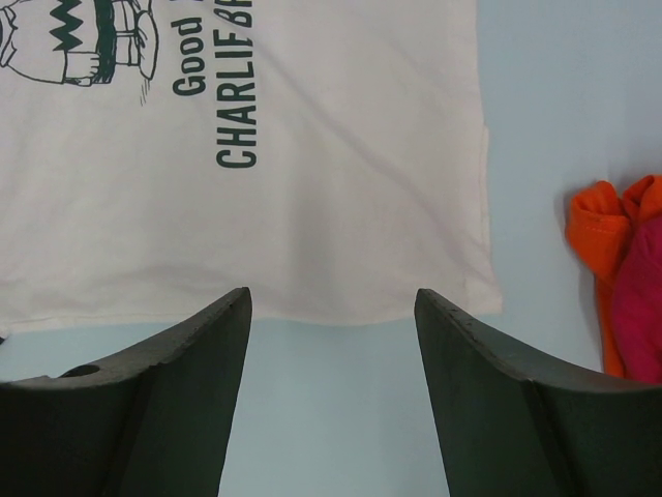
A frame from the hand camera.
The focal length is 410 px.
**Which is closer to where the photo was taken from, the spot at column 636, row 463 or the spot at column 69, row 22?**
The spot at column 636, row 463.

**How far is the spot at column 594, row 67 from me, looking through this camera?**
30.0 cm.

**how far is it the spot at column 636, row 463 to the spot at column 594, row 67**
34.1 cm.

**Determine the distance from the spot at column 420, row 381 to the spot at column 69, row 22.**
35.4 cm.

